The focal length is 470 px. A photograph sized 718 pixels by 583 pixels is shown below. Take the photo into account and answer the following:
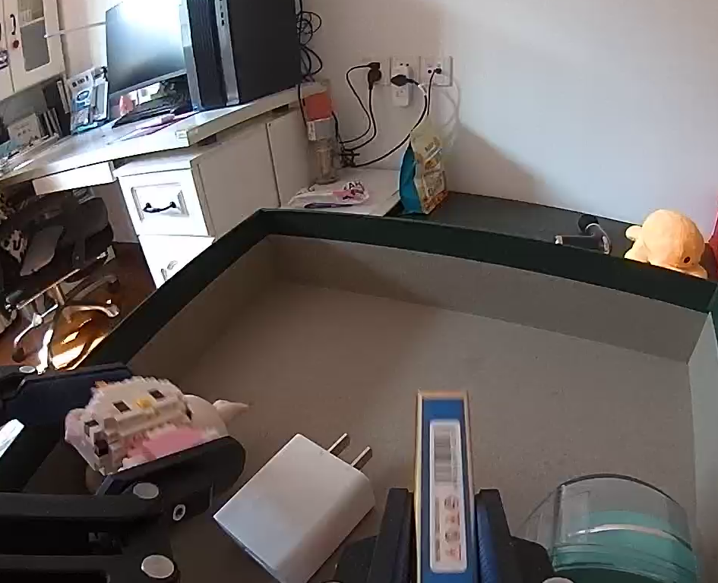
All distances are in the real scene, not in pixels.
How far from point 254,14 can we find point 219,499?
115.0 centimetres

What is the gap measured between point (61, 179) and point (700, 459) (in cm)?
151.8

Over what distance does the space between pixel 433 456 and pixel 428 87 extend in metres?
1.20

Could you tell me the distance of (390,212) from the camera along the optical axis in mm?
1139

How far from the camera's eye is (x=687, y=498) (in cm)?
14.4

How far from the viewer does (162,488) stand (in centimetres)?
10.8

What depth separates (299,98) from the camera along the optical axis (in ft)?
3.90

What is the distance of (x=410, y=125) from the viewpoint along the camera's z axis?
120.8cm

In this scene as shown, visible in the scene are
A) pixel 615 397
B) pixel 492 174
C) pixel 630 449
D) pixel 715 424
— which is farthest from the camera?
pixel 492 174

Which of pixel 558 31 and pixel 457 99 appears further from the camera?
pixel 457 99

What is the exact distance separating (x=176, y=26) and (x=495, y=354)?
1.45 meters

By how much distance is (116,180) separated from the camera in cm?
105.4

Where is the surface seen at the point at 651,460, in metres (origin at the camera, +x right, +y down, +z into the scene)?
(0.126, 0.070, 0.165)

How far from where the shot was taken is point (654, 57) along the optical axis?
83.4 centimetres

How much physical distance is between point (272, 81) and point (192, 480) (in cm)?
118.7

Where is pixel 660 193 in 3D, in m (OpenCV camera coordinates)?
(0.729, -0.282, 0.984)

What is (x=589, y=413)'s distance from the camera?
0.633 ft

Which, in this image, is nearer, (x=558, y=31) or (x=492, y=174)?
(x=558, y=31)

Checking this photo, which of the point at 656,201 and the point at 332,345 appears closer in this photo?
the point at 332,345

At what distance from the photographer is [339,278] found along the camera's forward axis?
0.29 meters

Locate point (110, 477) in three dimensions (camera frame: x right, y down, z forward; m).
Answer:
(-0.065, 0.042, 0.100)

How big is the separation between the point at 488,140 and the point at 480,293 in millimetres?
1013

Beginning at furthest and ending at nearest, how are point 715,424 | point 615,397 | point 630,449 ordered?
1. point 615,397
2. point 630,449
3. point 715,424
